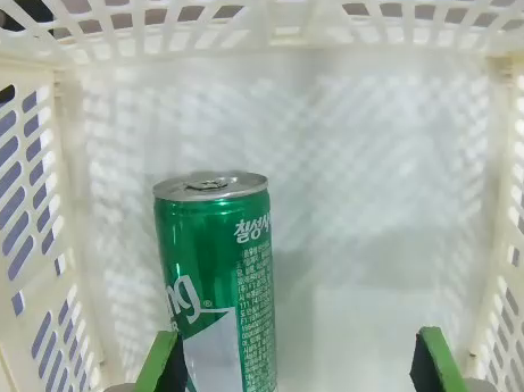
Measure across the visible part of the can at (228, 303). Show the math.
Real span ≈ 4.6 cm
Edge pixels: (168, 307), (273, 301)
Span in the image = √((273 − 168)² + (307 − 301)²) = 105 px
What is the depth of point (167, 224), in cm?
16.2
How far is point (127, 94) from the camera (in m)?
0.191
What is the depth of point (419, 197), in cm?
20.6
